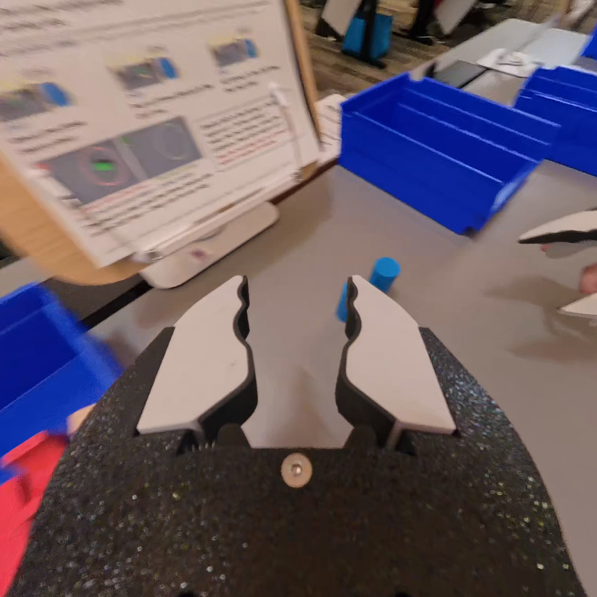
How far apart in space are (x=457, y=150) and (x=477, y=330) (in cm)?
38.8

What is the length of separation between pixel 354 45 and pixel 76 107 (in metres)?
3.636

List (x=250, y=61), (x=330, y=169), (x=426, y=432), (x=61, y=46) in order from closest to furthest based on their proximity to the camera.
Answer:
1. (x=426, y=432)
2. (x=61, y=46)
3. (x=250, y=61)
4. (x=330, y=169)

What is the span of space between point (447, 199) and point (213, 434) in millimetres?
444

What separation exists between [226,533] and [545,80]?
101.2cm

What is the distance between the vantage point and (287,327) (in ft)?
1.053

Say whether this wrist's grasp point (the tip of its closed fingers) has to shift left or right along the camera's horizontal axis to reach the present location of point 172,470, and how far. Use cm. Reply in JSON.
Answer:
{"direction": "left", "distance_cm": 2.4}

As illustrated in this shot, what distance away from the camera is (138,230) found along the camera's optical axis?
23.6 centimetres

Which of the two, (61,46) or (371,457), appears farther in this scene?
(61,46)

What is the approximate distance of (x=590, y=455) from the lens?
10.04 inches

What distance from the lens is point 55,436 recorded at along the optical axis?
9.50 inches

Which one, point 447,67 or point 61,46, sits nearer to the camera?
point 61,46

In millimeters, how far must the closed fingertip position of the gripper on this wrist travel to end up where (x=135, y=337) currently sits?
268

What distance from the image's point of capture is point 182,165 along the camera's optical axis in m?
0.243

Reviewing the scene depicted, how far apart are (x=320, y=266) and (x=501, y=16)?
17.224 ft

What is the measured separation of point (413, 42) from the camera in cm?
299.9

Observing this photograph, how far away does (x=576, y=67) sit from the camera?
2.790ft

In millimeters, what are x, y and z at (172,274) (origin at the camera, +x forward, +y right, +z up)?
(352, -177, 34)

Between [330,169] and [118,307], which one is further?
[330,169]

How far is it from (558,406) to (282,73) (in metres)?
0.479

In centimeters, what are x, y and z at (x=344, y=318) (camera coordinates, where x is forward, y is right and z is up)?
(32.3, 6.0, -2.6)

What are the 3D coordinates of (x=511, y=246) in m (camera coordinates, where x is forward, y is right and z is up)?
(0.399, 0.339, 0.083)

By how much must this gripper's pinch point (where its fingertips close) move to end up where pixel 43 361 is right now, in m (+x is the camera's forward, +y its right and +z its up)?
(0.124, -0.272, -0.078)

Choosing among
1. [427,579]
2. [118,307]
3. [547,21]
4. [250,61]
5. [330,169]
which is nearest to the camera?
[427,579]

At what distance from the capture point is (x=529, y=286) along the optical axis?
14.15 inches

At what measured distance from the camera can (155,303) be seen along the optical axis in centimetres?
33.4

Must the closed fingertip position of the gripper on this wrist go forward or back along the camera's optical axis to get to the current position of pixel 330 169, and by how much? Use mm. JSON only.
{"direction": "forward", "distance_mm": 348}
